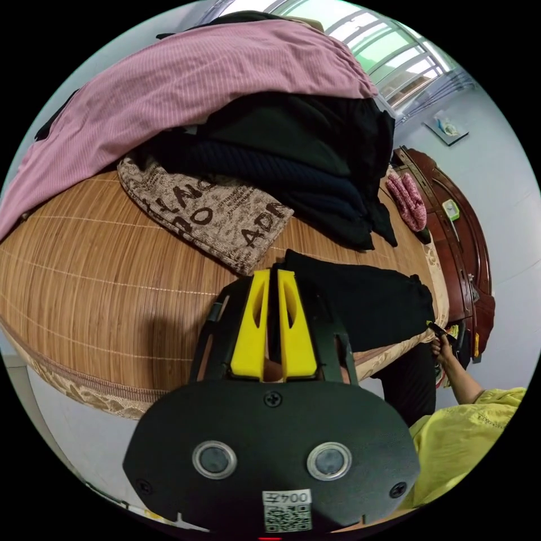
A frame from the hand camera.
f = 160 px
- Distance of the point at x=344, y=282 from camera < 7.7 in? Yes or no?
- No
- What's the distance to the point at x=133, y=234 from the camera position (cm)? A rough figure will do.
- Its depth is about 17 cm.
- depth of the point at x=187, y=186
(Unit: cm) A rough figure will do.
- Around 23 cm.
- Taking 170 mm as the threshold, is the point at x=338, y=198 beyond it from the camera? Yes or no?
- Yes
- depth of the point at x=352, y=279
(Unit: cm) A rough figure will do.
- Roughly 35 cm.
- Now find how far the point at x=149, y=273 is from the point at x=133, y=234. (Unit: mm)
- 68 mm
